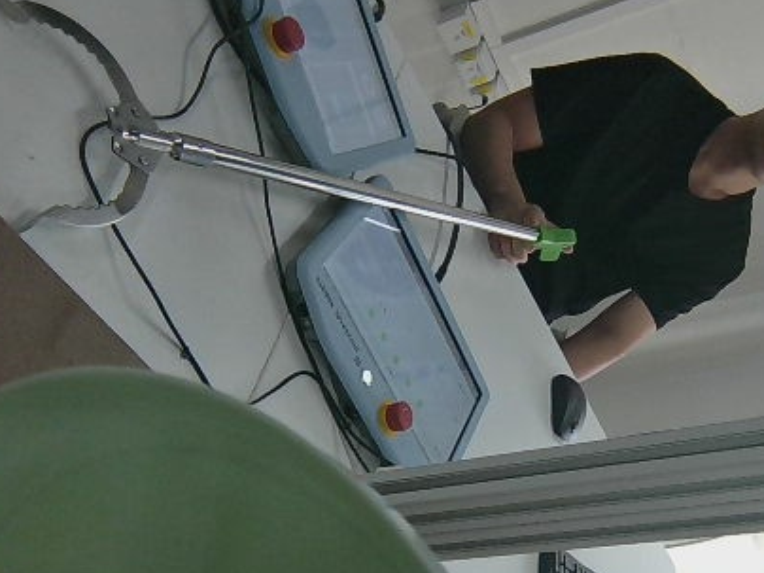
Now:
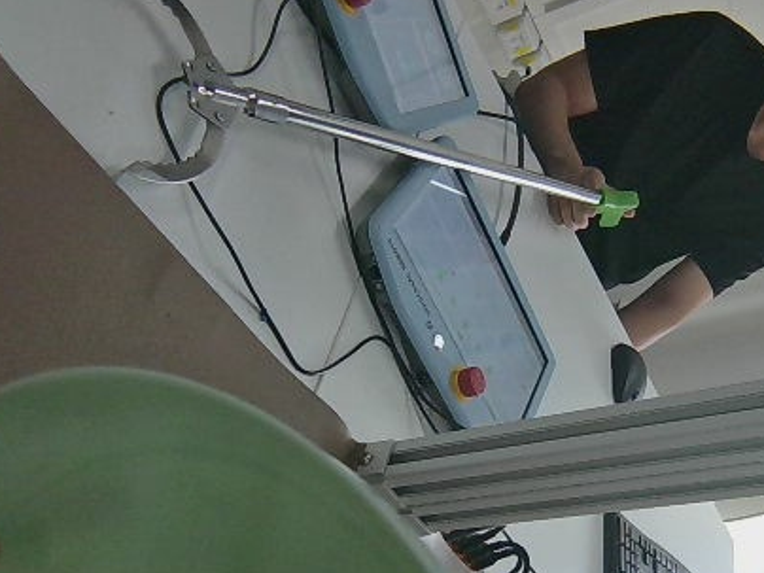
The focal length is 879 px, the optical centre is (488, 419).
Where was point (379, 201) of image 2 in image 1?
[309, 239]
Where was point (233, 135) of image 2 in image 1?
[158, 178]
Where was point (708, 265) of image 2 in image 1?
[650, 299]
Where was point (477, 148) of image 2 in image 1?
[413, 187]
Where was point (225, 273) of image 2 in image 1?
[146, 313]
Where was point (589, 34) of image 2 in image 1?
[535, 72]
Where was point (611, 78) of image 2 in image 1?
[555, 116]
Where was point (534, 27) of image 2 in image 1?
[491, 57]
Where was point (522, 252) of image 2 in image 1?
[460, 285]
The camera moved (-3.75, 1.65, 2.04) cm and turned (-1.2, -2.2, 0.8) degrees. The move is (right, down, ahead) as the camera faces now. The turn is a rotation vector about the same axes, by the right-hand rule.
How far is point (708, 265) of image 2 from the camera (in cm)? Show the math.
Match in image 1: (650, 299)
Lens distortion: small
Corrected for the turn = (650, 299) rotated by (1.2, 2.2, -0.8) degrees = (684, 277)
Parallax in x = 684 - 708 = -24 px
Pixels from centre = 684 - 488 = 196 px
Depth = (focal length × move right - pixels from centre × move ahead) / parallax = (879 × (-3.75) - 196 × 2.04) / (-24) = (-3296.25 - 399.84) / (-24) = -3696.09 / (-24) = 154.0 cm
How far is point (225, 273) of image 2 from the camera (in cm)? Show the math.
Match in image 1: (146, 313)
Lens distortion: small
Corrected for the turn = (146, 313) rotated by (1.2, 2.2, -0.8) degrees = (182, 300)
Parallax in x = 182 - 225 = -43 px
Pixels from centre = 182 - 488 = -306 px
Depth = (focal length × move right - pixels from centre × move ahead) / parallax = (879 × (-3.75) - (-306) × 2.04) / (-43) = (-3296.25 - (-624.24)) / (-43) = -2672.01 / (-43) = 62.1 cm
